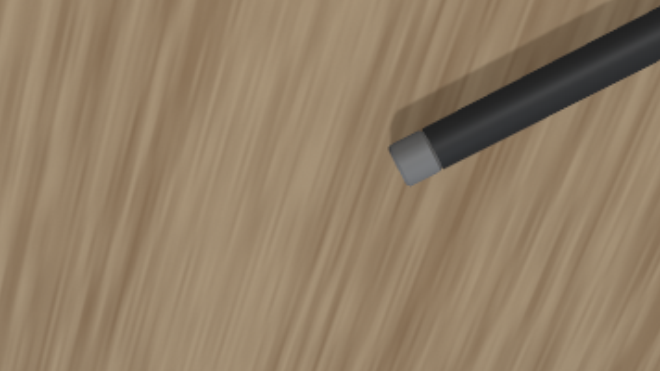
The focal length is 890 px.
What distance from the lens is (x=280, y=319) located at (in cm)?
31.1

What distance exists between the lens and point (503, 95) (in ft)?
0.917

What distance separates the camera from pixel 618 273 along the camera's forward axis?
1.040ft

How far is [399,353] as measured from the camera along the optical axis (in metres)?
0.320

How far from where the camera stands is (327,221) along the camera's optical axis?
11.80 inches

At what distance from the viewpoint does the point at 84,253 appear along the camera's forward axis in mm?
295

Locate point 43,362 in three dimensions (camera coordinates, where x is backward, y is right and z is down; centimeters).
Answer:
(-30.7, -10.1, 6.3)

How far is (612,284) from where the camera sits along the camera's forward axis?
1.044ft

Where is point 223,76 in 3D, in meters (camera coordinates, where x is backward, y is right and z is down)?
(-0.279, -0.034, -0.034)

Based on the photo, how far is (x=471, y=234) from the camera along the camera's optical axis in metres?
0.307

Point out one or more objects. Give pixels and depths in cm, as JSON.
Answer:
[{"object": "marker", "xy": [566, 80], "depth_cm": 27.6}]
